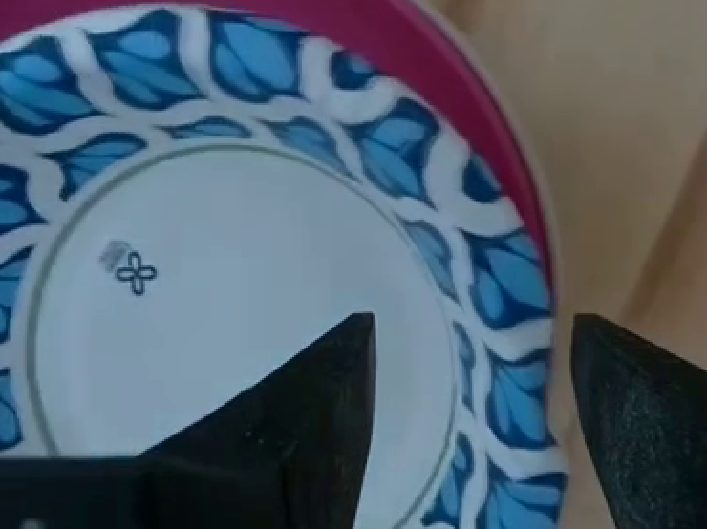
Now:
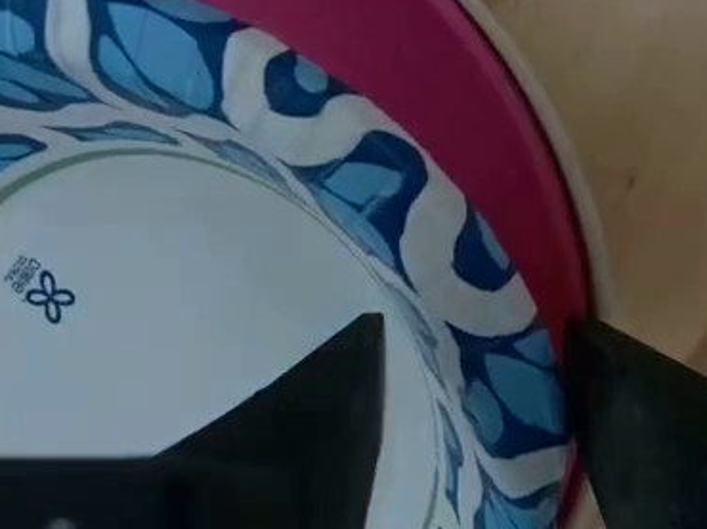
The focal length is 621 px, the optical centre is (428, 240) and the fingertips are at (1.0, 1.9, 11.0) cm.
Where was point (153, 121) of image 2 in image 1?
[240, 111]
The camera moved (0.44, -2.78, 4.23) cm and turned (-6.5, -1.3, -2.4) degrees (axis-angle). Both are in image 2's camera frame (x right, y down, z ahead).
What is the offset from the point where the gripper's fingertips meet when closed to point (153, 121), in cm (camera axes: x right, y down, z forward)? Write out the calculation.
In image 1: (240, 111)
Lens distortion: small
Corrected for the turn = (240, 111) rotated by (6.5, 1.3, 2.4) degrees = (257, 29)
Shift in x = 257 − 153 = 104 px
Pixels from centre = 257 − 428 = -171 px
Depth = (focal length × move right − pixels from centre × move ahead) ÷ shift = (621 × 0.44 − (-171) × 4.23) ÷ 104 = (273.24 − (-723.33)) ÷ 104 = 996.57 ÷ 104 = 9.6 cm
Right of the camera = (x − centre x) × depth ÷ focal length = (153 − 428) × 9.6 ÷ 621 = -4.3 cm
Down from the camera = (y − centre y) × depth ÷ focal length = (121 − 240) × 9.6 ÷ 621 = -1.8 cm
Offset = (right, down, depth) − fingertips = (-4.3, -1.8, 9.6) − (1.0, 1.9, 11.0) = (-5.3, -3.7, -1.4) cm
Is that point where the fingertips would close? no
